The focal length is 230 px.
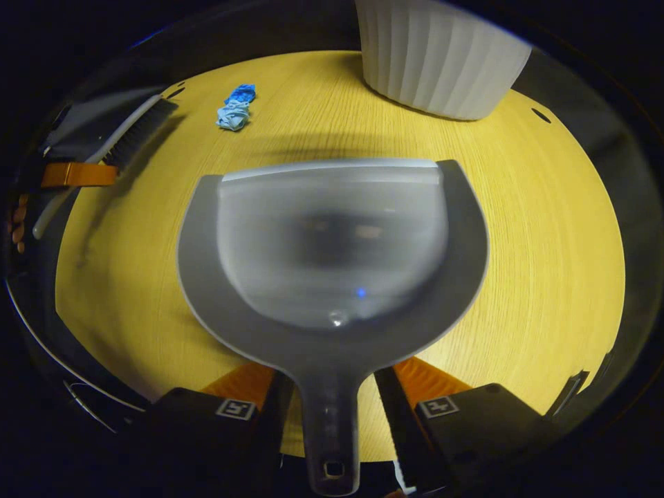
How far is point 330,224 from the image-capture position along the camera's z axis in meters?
0.16

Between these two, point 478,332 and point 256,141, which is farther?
point 256,141

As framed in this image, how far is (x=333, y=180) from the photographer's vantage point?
0.532 feet

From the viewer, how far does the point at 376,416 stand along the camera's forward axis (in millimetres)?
117

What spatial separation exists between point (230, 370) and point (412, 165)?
231 mm

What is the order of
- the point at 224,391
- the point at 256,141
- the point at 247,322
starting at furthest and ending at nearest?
the point at 256,141 → the point at 247,322 → the point at 224,391

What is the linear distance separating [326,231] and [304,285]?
0.04m

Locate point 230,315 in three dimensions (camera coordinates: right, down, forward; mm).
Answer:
(-65, 48, 125)

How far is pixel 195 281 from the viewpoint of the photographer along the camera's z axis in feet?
0.41

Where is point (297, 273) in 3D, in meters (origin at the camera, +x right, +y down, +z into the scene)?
(-0.024, 0.019, 0.150)

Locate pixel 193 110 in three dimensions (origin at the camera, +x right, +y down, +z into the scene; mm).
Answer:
(-222, -256, 232)

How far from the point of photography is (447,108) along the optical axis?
17.4cm

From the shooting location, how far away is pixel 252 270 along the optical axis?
0.15 metres

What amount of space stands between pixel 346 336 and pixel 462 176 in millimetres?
156

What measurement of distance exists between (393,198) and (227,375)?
17.4 centimetres

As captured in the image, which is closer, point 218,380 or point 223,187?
point 218,380

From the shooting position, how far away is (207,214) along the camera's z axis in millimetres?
155

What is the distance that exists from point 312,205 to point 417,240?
8.2 cm

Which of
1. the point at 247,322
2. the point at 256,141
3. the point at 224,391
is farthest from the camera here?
the point at 256,141

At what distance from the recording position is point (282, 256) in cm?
15.4

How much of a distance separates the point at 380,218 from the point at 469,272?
0.248ft

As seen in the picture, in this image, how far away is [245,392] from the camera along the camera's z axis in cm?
8.1

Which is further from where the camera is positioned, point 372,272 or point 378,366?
point 372,272
